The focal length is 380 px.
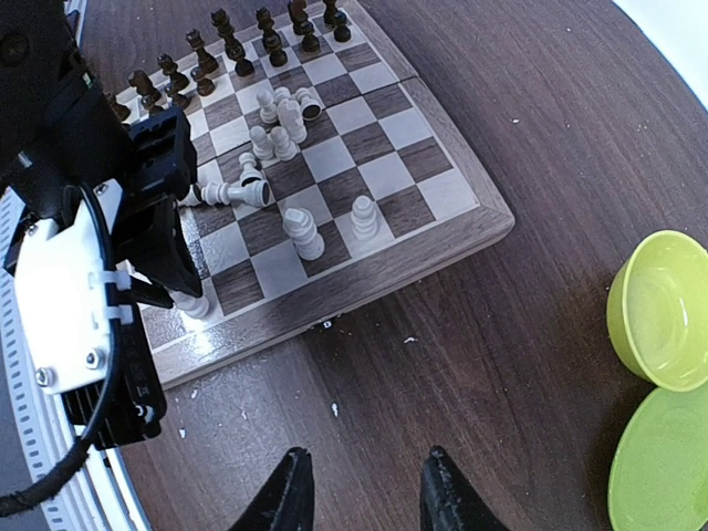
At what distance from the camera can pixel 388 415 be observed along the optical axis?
0.770 feet

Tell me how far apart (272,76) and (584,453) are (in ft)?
1.27

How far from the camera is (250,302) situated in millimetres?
235

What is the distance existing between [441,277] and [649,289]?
0.17m

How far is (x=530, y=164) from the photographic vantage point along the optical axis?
0.28m

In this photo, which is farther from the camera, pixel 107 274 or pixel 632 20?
pixel 632 20

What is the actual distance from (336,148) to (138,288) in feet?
0.54

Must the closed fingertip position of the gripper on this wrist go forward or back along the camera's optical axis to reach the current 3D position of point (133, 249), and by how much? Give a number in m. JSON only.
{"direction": "forward", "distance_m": 0.047}

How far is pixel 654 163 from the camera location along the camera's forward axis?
0.907 ft

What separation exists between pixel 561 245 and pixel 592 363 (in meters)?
0.09

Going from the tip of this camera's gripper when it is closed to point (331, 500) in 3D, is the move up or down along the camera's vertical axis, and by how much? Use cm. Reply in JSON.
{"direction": "down", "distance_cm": 10.7}

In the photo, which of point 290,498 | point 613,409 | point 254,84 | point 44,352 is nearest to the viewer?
point 290,498

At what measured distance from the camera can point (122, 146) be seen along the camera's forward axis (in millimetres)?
130

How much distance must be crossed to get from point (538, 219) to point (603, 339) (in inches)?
4.16

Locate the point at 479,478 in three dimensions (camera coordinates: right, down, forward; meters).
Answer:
(0.082, 0.147, 0.219)

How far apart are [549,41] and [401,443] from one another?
40.9cm

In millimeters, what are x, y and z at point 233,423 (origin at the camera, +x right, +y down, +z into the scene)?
(-88, 112, 237)

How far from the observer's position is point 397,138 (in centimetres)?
26.2

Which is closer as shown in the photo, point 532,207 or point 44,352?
point 44,352

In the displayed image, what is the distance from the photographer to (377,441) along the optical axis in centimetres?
23.0

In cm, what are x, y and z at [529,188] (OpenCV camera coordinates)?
(13.4, -5.9, 27.4)

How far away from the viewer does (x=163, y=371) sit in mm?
225

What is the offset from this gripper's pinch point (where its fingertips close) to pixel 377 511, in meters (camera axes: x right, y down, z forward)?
(0.010, 0.114, 0.124)

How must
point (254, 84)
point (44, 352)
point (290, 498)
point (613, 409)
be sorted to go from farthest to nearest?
1. point (254, 84)
2. point (613, 409)
3. point (44, 352)
4. point (290, 498)

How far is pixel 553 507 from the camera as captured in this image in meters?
0.21

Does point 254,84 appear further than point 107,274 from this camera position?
Yes

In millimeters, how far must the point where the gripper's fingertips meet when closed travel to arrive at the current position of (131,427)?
73
